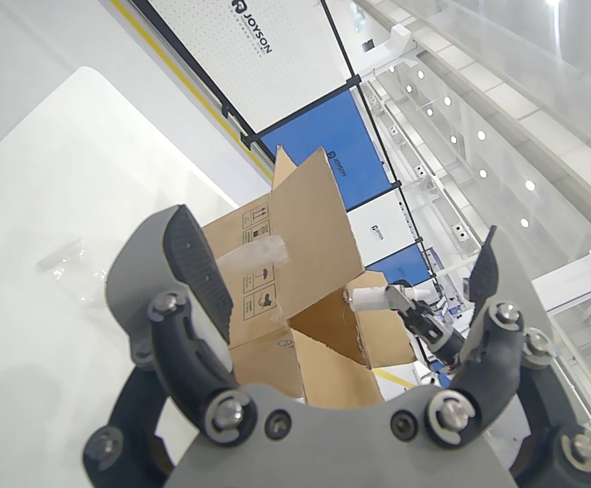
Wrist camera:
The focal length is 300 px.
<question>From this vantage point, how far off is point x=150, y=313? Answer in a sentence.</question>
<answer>The camera is 82 mm from point x=150, y=313.</answer>
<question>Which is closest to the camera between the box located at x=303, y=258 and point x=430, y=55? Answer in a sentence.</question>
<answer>The box located at x=303, y=258 is closer.</answer>
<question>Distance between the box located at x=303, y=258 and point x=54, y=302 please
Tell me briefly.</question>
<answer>Around 257 mm, point to point.</answer>
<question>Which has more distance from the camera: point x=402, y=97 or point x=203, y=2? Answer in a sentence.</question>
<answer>Point x=402, y=97, it's more distant.</answer>
